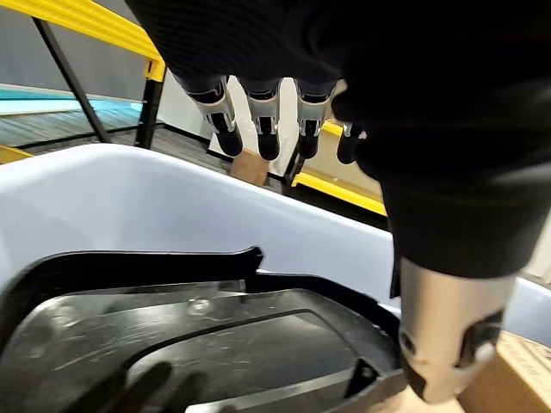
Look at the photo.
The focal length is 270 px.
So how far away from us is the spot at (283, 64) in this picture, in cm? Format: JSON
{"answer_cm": 7.5}

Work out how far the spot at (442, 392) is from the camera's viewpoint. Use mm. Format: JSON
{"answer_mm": 83}

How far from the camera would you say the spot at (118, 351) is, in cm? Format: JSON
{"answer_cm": 14.1}

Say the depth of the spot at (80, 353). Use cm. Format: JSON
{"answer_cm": 13.4}

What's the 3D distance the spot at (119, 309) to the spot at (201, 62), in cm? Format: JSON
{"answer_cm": 14.8}

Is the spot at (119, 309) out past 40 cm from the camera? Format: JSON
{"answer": false}

